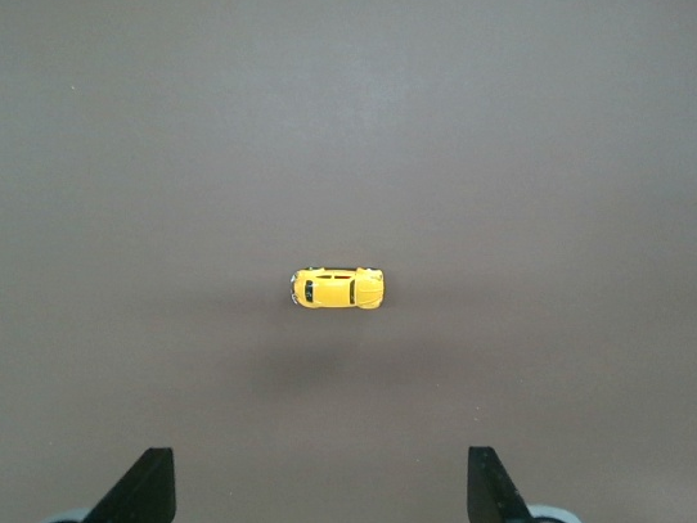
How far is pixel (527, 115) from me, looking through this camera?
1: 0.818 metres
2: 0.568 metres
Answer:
2: 0.568 metres
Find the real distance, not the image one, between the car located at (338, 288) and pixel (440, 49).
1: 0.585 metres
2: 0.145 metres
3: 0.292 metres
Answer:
3: 0.292 metres
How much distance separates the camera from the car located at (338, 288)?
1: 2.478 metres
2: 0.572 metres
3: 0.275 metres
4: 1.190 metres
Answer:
2: 0.572 metres
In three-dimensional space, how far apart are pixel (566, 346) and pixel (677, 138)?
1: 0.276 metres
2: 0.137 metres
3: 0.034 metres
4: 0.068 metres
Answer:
1: 0.276 metres
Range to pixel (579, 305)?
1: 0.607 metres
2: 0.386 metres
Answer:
1: 0.607 metres
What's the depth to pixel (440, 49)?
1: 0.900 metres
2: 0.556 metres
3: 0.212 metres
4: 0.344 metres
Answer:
2: 0.556 metres
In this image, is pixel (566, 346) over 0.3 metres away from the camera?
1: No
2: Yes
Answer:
2: Yes
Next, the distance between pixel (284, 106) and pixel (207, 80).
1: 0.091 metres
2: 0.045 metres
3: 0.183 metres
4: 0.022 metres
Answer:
1: 0.091 metres
